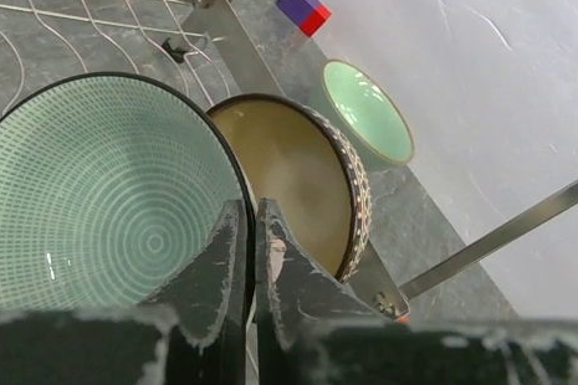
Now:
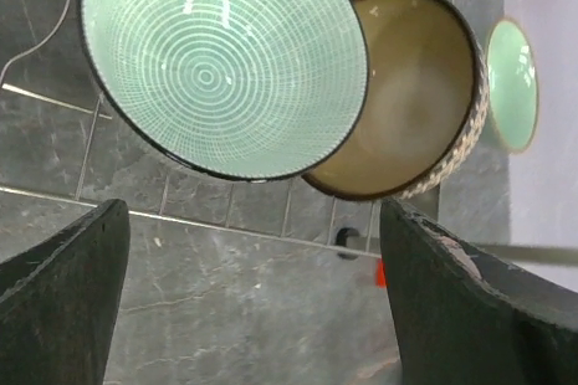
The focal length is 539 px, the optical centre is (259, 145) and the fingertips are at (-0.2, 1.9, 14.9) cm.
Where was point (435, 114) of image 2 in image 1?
[323, 189]
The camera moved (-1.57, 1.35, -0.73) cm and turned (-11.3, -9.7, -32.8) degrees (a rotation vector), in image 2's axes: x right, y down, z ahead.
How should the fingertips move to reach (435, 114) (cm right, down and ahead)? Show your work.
Match in image 1: (323, 189)
Lens distortion: small
With the camera's turn undone = (323, 189) rotated by (11.3, 9.7, 32.8) degrees = (408, 142)
Disparity in y = 142 - 114 = 28 px
Pixels from centre = 142 - 145 = -3 px
Depth = (focal length × move down - pixels from centre × move ahead) / disparity = (539 × 1.35 - (-3) × (-0.73)) / 28 = (727.65 - 2.19) / 28 = 725.46 / 28 = 25.9 cm
Right of the camera = (x - centre x) × depth / focal length = (435 - 259) × 25.9 / 539 = 8.5 cm
Down from the camera = (y - centre y) × depth / focal length = (114 - 145) × 25.9 / 539 = -1.5 cm
From the fingertips = (right, down, depth) - fingertips = (8.5, -1.5, 25.9) - (-0.2, 1.9, 14.9) = (8.7, -3.4, 11.0) cm
Between the fingers? no
